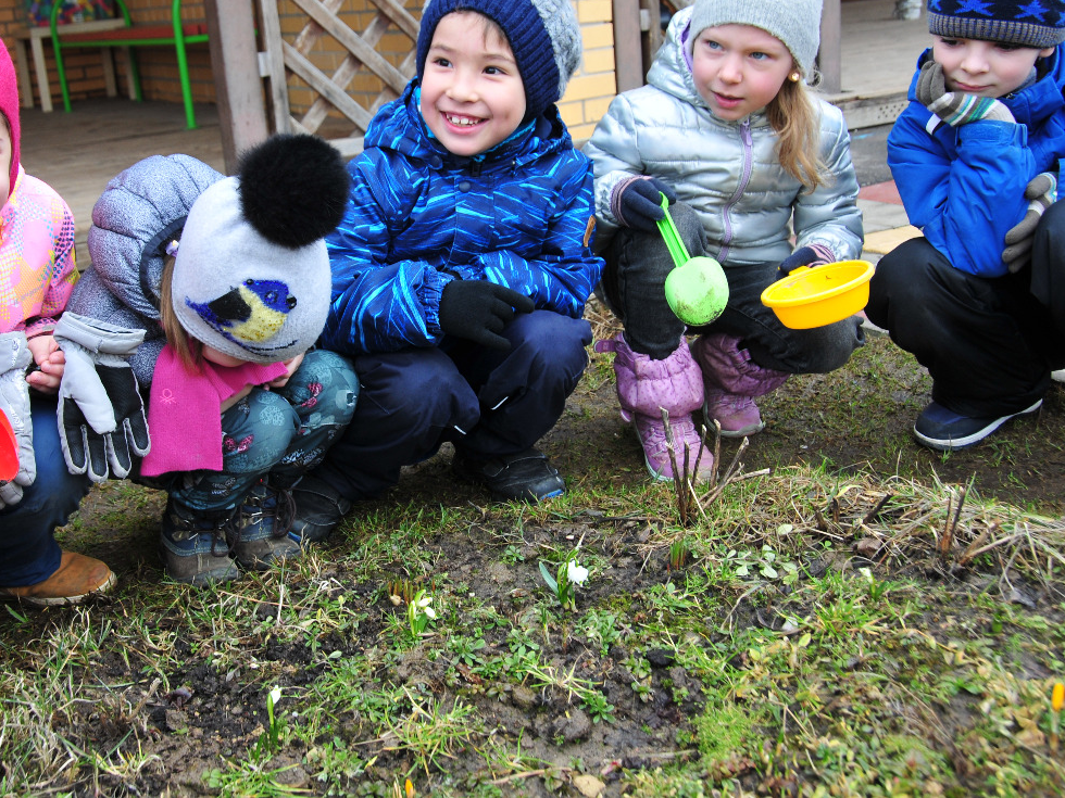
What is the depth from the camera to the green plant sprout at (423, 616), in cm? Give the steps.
Edge pixels: (421, 590), (421, 636)
Real span across the line of sight ~ 7.8 cm
Apparent span = 636 - 590 = 46 px
Focal length ~ 1020 px
Depth = focal length * real span / apparent span = 1020 * 7.8 / 46 = 173.0 cm
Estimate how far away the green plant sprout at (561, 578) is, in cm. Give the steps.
Edge pixels: (540, 560), (574, 608)
Real span across the line of sight ~ 10.3 cm
Apparent span = sqrt((574 - 540)**2 + (608 - 560)**2) = 59 px
Depth = focal length * real span / apparent span = 1020 * 10.3 / 59 = 178.1 cm
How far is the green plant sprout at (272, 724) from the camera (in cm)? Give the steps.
Edge pixels: (279, 686), (267, 755)
Real span across the line of sight ~ 10.3 cm
Apparent span = sqrt((279 - 267)**2 + (755 - 686)**2) = 70 px
Depth = focal length * real span / apparent span = 1020 * 10.3 / 70 = 150.1 cm
